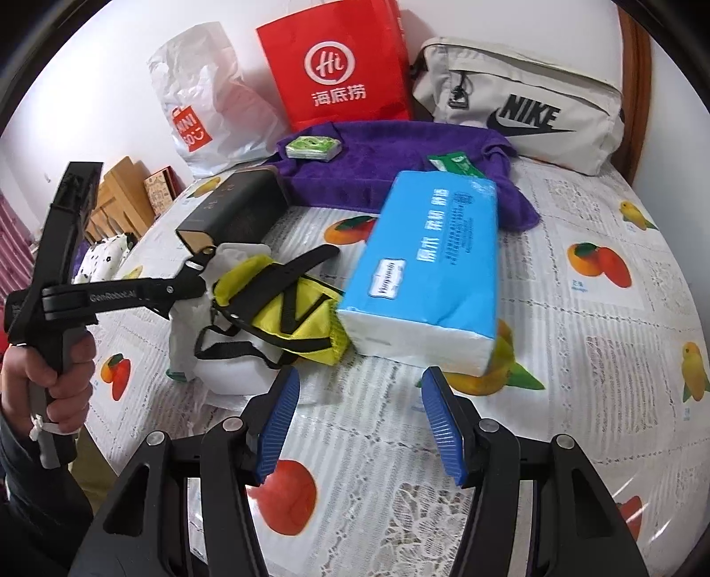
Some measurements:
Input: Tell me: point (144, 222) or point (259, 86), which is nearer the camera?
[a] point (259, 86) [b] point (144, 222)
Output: [a] point (259, 86)
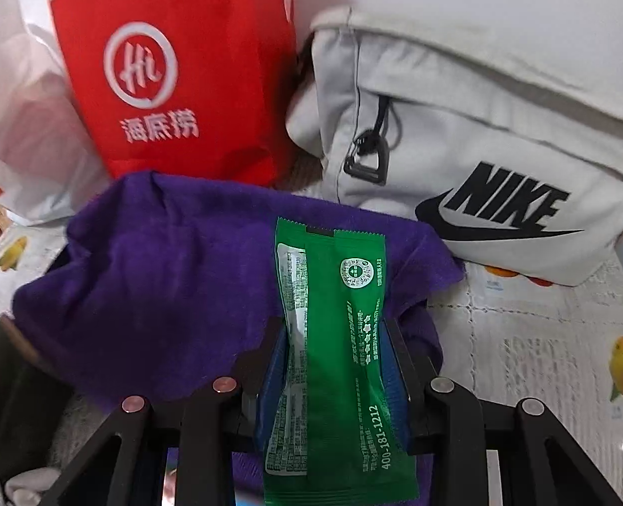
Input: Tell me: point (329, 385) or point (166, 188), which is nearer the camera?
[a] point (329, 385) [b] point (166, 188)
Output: [a] point (329, 385)
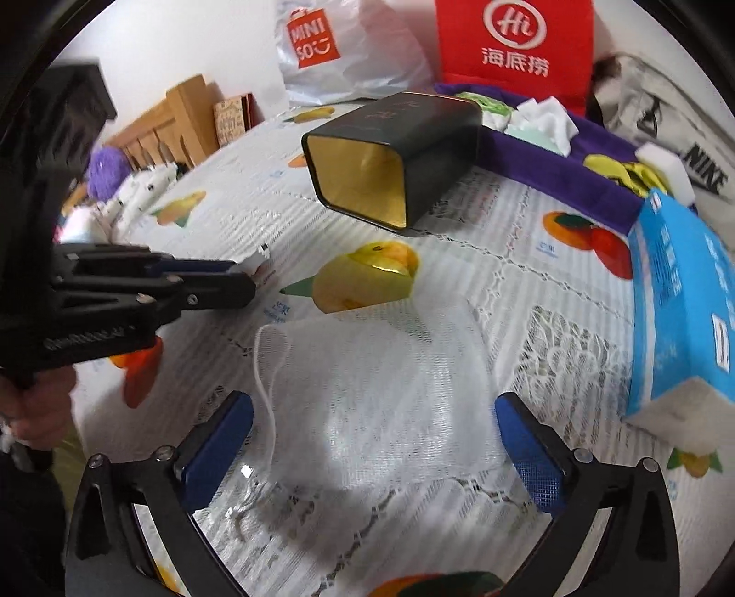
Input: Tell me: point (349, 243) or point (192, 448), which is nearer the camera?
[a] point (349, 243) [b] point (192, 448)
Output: [b] point (192, 448)
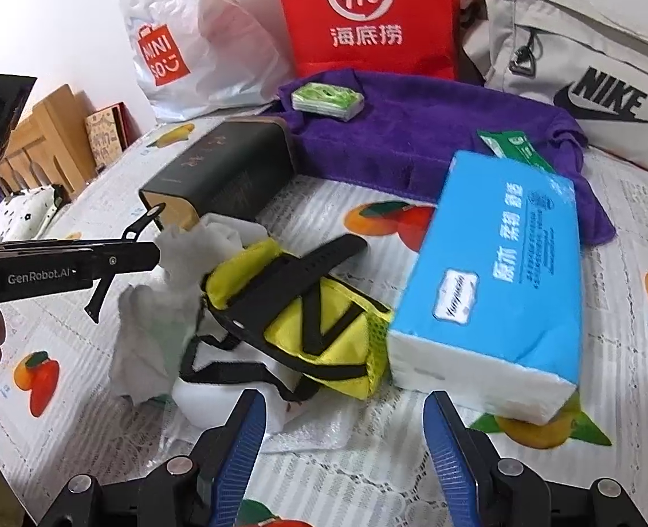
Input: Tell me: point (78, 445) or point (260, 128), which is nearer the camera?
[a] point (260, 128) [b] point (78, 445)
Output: [b] point (78, 445)
